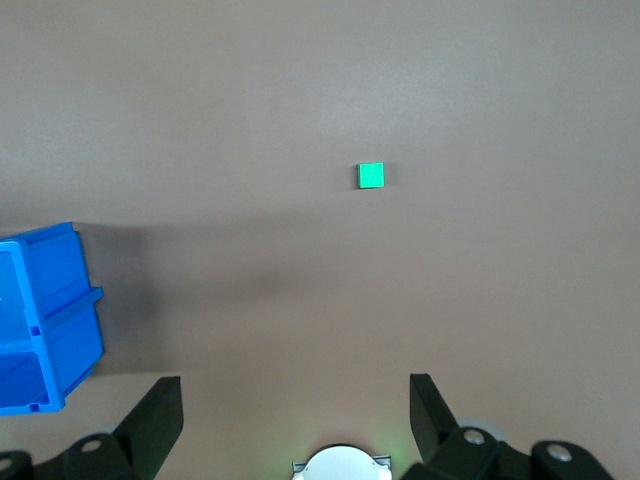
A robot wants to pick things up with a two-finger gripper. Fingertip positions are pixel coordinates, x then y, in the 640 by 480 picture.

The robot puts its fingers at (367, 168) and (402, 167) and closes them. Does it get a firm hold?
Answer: No

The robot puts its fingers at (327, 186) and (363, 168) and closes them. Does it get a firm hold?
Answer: No

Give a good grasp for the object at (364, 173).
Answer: [[352, 175], [387, 174]]

